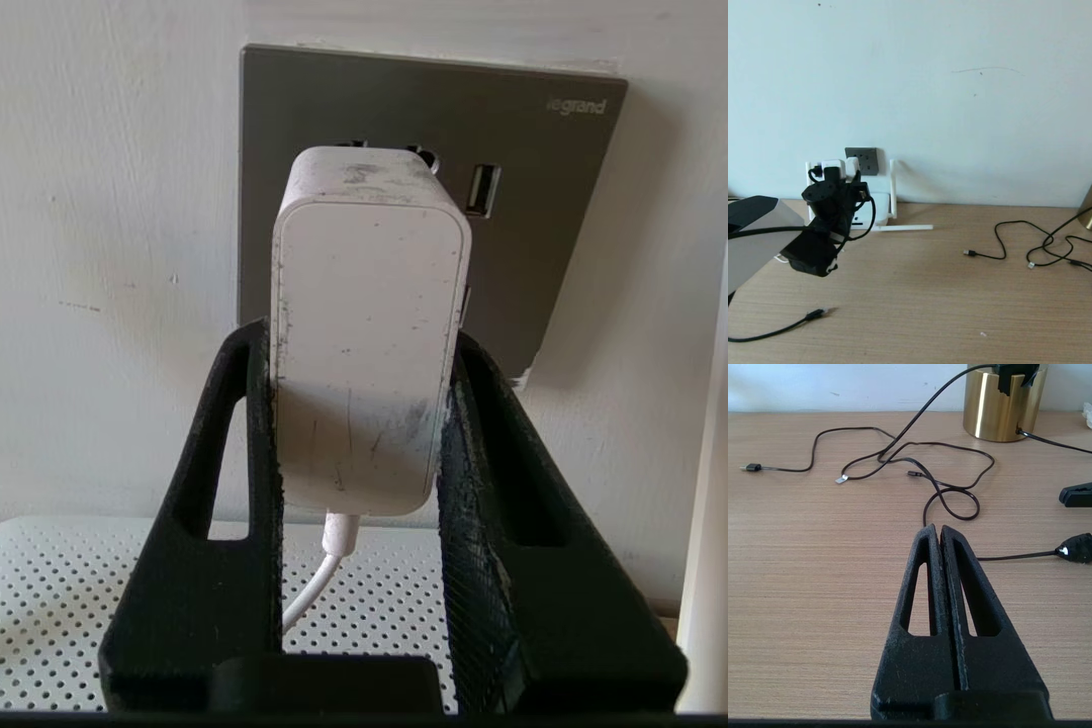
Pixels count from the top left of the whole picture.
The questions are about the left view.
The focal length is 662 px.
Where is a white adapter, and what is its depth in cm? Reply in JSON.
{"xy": [367, 323], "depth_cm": 10.5}
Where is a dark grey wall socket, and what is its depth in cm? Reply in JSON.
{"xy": [535, 233], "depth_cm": 17.6}
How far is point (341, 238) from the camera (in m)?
0.10
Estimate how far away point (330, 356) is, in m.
0.11
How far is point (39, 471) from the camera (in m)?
0.26
